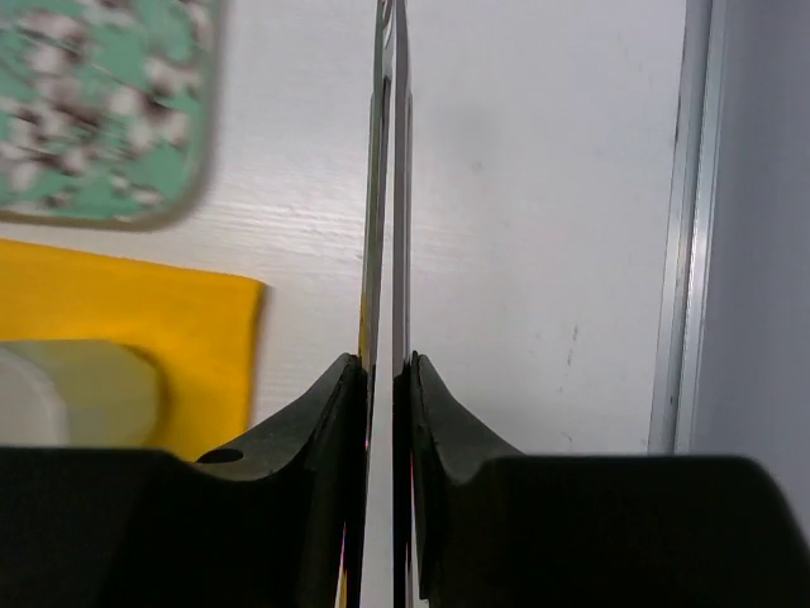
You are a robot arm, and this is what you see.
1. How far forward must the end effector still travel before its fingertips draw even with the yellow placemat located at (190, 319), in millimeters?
109 millimeters.
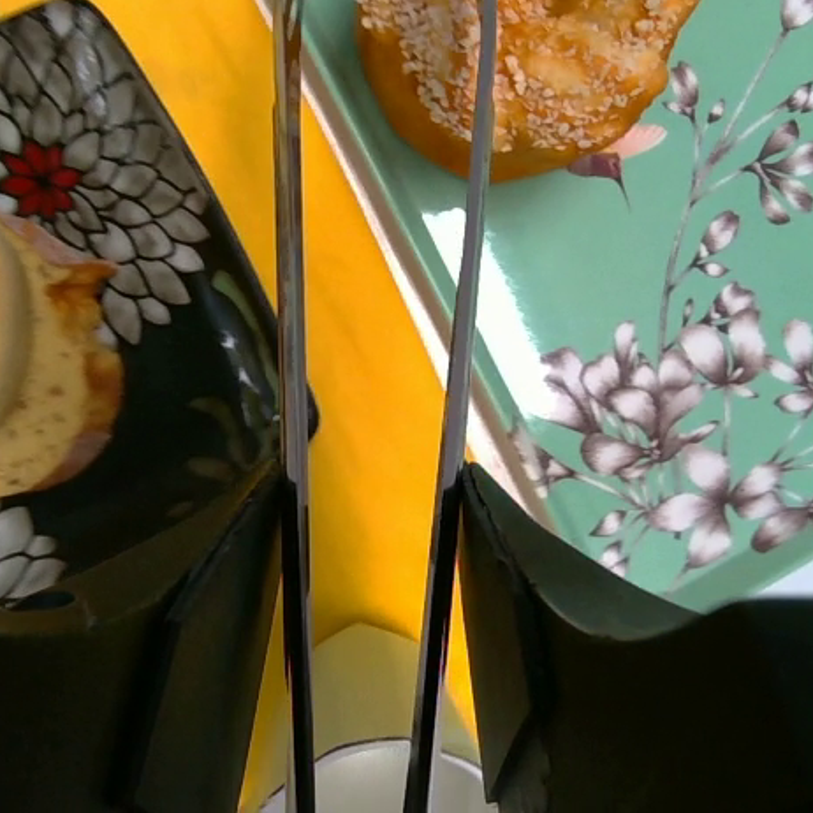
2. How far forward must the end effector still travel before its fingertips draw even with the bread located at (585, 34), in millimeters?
147 millimeters.
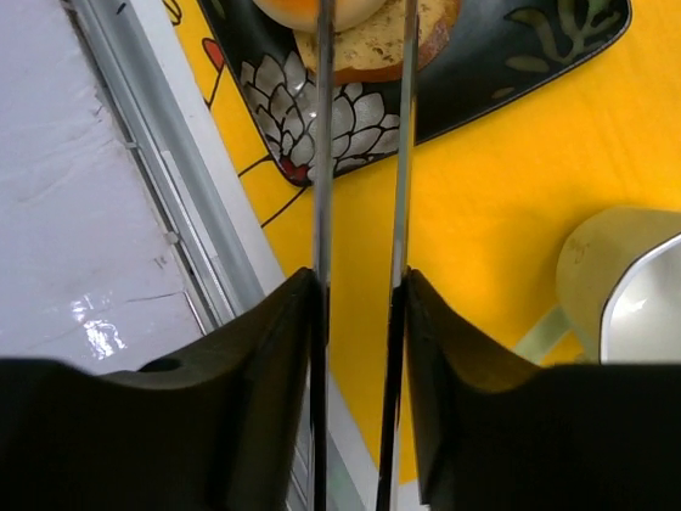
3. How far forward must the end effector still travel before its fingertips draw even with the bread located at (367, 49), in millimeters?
135 millimeters.
